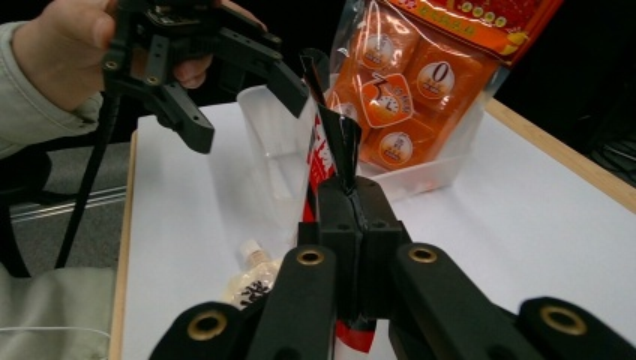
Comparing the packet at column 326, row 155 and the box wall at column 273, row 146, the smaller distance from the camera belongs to the packet.
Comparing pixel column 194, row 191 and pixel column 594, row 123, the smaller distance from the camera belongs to pixel column 194, row 191.
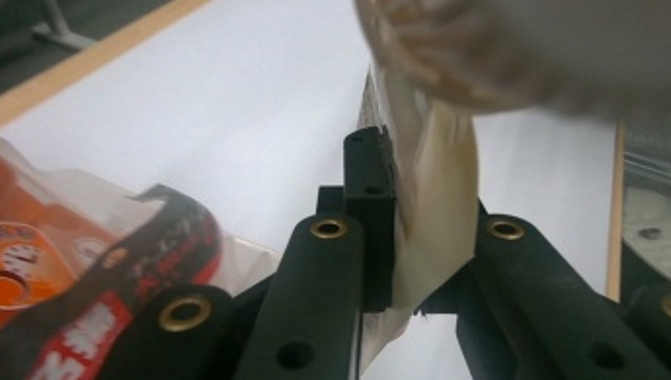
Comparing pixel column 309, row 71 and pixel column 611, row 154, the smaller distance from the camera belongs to pixel column 611, row 154.
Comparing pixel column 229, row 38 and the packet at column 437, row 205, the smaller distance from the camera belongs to the packet at column 437, row 205.
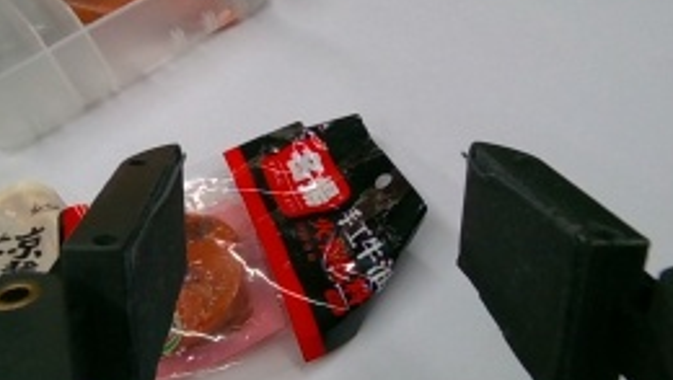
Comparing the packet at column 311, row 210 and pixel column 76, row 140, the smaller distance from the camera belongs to the packet at column 311, row 210.
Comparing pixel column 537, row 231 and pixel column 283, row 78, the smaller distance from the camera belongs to pixel column 537, row 231.
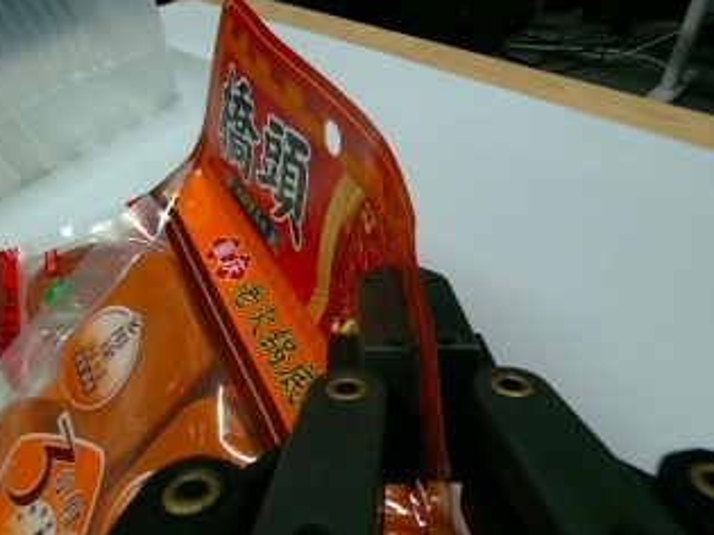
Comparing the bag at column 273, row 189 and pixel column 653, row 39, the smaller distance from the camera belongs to the bag at column 273, row 189.
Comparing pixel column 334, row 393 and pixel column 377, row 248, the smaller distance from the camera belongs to pixel column 334, row 393.
